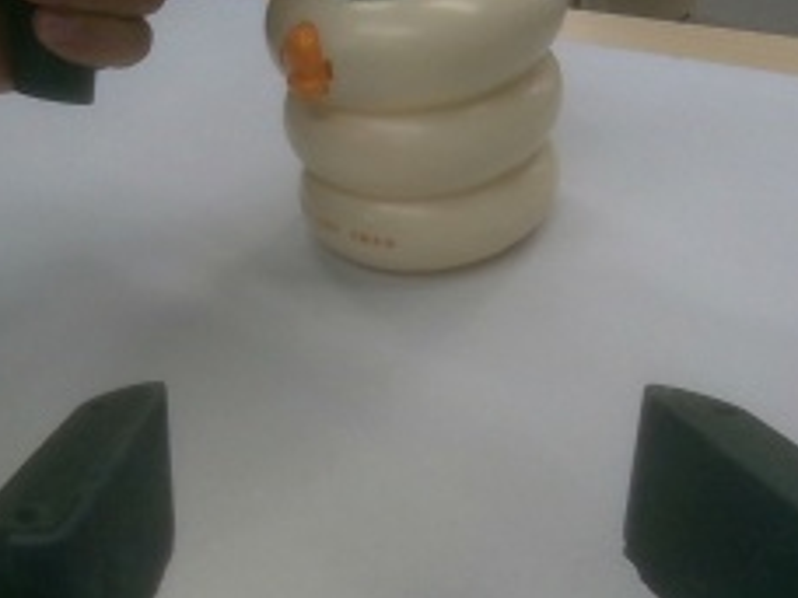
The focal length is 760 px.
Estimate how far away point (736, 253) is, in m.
0.27
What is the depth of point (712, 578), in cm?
8.3
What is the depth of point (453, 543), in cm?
20.5
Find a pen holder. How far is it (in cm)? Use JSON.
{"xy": [421, 71], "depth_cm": 23.3}
